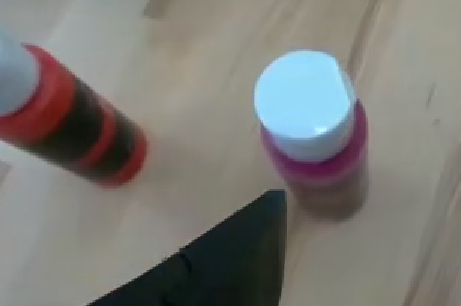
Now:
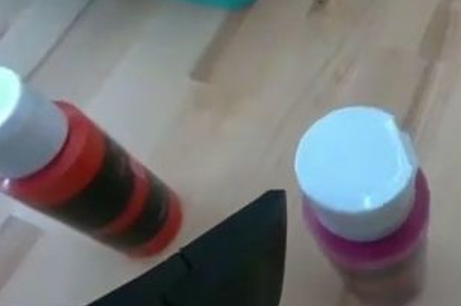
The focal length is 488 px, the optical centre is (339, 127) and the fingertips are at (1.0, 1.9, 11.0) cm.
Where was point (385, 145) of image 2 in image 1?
[331, 85]
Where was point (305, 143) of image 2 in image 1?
[262, 82]
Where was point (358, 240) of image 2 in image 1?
[308, 161]
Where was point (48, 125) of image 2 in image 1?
[22, 69]
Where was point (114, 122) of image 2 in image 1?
[74, 58]
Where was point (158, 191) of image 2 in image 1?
[124, 126]
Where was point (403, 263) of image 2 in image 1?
[347, 179]
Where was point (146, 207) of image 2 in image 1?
[114, 142]
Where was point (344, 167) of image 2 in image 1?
[296, 104]
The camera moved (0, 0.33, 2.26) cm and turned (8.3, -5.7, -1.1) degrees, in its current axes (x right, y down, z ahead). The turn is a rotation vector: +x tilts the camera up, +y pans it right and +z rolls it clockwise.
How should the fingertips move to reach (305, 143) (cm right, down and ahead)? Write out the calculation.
Match in image 1: (262, 82)
Lens distortion: small
Without the rotation = (262, 82) rotated by (-8.3, 5.7, 1.1) degrees = (312, 152)
Shift in y = 152 - 143 = 9 px, too small to triangulate
Estimated depth: about 11.1 cm
Right of the camera = (x - centre x) * depth / focal length = (305 - 339) * 11.1 / 488 = -0.8 cm
Down from the camera = (y - centre y) * depth / focal length = (143 - 127) * 11.1 / 488 = 0.4 cm
Offset = (right, down, depth) - fingertips = (-0.8, 0.4, 11.1) - (1.0, 1.9, 11.0) = (-1.8, -1.5, 0.1) cm
Between the fingers? maybe
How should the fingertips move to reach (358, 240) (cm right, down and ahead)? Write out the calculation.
Match in image 1: (308, 161)
Lens distortion: small
Without the rotation = (308, 161) rotated by (-8.3, 5.7, 1.1) degrees = (355, 233)
Shift in y = 233 - 240 = -7 px, too small to triangulate
Estimated depth: about 11.7 cm
Right of the camera = (x - centre x) * depth / focal length = (358 - 339) * 11.7 / 488 = 0.5 cm
Down from the camera = (y - centre y) * depth / focal length = (240 - 127) * 11.7 / 488 = 2.7 cm
Offset = (right, down, depth) - fingertips = (0.5, 2.7, 11.7) - (1.0, 1.9, 11.0) = (-0.5, 0.8, 0.7) cm
Between the fingers? maybe
